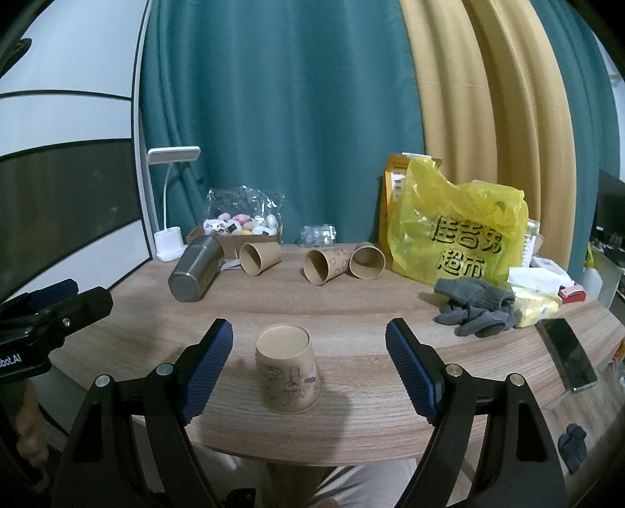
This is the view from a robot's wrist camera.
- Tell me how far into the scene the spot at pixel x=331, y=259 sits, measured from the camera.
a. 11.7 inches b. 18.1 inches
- b. 18.1 inches
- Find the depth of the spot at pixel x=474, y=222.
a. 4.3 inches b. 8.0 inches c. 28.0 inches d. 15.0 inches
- d. 15.0 inches
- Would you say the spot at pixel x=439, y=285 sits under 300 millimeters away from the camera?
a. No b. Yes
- a. No
